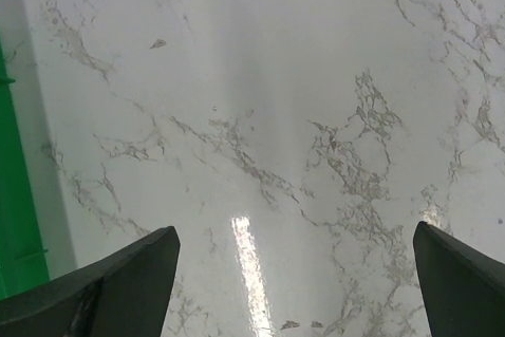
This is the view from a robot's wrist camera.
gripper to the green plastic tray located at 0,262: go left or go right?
Should be left.
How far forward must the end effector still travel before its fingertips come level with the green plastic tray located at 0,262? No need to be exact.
Roughly 0.04 m.
